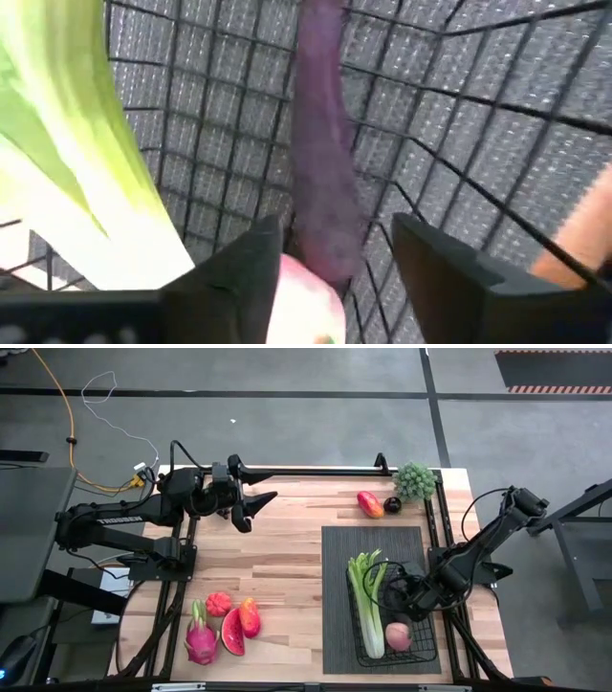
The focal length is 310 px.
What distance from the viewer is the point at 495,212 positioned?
0.184 metres

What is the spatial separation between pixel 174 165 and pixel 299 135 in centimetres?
9.5

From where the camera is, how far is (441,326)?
2.91 inches

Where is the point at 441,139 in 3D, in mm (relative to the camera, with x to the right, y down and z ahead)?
(74, -19, 178)

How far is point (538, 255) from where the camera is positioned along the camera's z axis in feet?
0.607

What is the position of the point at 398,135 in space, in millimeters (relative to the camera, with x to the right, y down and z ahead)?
(51, -22, 183)

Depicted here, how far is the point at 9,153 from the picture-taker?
0.102 metres

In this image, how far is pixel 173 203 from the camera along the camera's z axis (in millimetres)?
229

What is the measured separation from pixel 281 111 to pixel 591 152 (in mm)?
173

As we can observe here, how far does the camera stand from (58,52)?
2.96 inches

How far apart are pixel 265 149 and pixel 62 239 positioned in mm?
113

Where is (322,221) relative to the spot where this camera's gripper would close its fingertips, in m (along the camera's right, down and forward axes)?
(-0.004, 0.015, 0.099)

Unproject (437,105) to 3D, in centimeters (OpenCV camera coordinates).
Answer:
(7.0, -3.7, 17.3)

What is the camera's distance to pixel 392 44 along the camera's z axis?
16.9cm

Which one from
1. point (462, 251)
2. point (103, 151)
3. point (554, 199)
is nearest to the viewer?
point (462, 251)

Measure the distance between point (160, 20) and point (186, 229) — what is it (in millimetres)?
145

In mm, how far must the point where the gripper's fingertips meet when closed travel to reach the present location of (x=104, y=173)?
87

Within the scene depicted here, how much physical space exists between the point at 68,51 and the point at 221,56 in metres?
0.122

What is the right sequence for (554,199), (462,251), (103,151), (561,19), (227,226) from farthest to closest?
(227,226)
(554,199)
(561,19)
(103,151)
(462,251)

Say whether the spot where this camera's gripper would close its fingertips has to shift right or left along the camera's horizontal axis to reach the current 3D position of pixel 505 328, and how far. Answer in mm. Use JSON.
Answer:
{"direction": "right", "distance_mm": 23}

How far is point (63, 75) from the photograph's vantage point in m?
0.079

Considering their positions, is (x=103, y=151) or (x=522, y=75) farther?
(x=522, y=75)

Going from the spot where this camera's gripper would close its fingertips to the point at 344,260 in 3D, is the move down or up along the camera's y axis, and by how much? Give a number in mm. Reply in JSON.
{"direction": "down", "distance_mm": 42}

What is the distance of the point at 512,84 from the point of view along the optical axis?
0.162 meters

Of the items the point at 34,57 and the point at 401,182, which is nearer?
the point at 34,57

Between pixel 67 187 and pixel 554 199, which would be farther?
pixel 554 199

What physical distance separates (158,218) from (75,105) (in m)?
0.064
